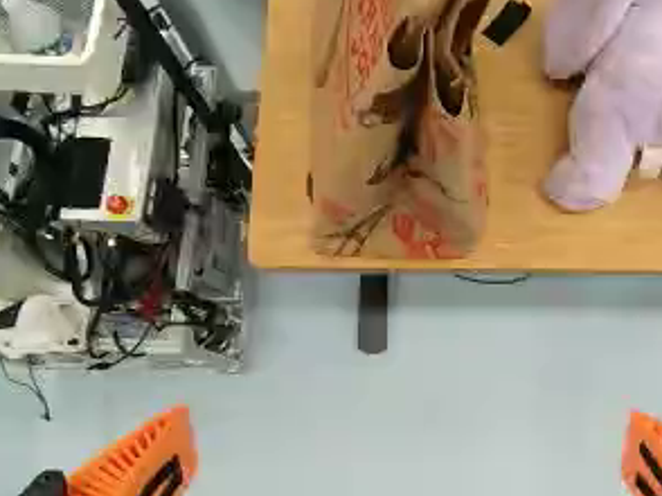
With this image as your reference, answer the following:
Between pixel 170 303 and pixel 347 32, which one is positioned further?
pixel 170 303

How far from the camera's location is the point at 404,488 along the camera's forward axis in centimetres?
114.1

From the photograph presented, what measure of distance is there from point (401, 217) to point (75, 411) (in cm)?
111.2

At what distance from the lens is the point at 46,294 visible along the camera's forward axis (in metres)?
0.917

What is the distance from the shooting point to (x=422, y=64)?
30.8cm

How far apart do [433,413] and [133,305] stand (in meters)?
0.664

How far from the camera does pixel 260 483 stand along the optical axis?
1.201 metres

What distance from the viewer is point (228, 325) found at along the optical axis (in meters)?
1.228

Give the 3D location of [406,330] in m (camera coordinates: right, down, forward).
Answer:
(0.177, 0.200, 1.252)

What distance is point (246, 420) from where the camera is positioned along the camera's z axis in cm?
125.2

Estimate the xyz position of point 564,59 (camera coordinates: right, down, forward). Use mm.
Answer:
(256, -205, 588)

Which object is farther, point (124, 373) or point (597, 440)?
point (124, 373)

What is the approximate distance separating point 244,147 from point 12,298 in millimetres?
599

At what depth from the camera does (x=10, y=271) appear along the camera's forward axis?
0.851 metres

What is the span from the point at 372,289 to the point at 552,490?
0.607m

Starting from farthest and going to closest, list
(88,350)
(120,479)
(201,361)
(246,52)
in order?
(246,52), (201,361), (88,350), (120,479)

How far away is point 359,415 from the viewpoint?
120.9cm

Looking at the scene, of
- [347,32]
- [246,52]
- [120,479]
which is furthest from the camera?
[246,52]

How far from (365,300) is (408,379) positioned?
209mm

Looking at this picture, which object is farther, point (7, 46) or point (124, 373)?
point (124, 373)

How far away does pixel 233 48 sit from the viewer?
1.291m

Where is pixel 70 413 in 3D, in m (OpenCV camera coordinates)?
(-0.612, 0.401, 1.331)

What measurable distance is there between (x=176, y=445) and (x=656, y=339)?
1.274 m
